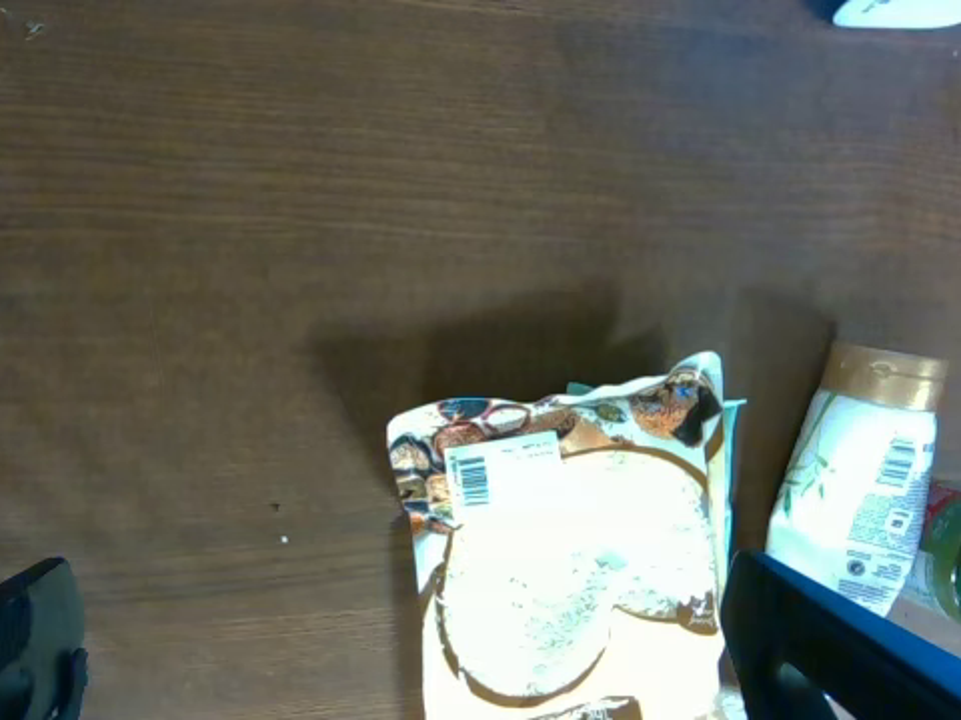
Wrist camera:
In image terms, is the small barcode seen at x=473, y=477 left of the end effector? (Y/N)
N
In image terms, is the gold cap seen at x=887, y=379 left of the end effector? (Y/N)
N
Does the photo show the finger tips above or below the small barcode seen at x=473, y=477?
below
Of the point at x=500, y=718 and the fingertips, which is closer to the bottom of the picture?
the point at x=500, y=718
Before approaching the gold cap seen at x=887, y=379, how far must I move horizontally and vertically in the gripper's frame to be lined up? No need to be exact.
23 cm right, then 7 cm down
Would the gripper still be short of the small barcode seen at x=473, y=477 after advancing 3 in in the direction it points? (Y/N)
Y
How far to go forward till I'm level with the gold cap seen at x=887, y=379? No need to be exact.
20 cm
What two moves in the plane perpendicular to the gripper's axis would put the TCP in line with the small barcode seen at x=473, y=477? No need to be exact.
3 cm right, then 10 cm down
